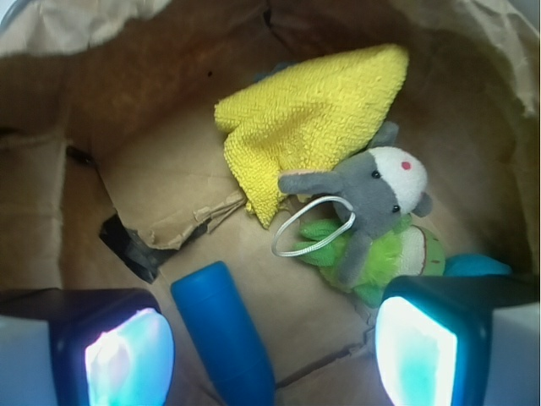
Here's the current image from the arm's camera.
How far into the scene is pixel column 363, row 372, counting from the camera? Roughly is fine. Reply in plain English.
About 152 mm from the camera.
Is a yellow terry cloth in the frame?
Yes.
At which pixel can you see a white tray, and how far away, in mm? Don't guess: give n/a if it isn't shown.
n/a
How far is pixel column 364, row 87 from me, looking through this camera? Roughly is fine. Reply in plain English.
I'd say 106 mm.
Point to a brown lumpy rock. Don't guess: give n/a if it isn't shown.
n/a
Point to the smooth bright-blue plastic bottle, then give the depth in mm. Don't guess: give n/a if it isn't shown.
column 224, row 338, 139 mm
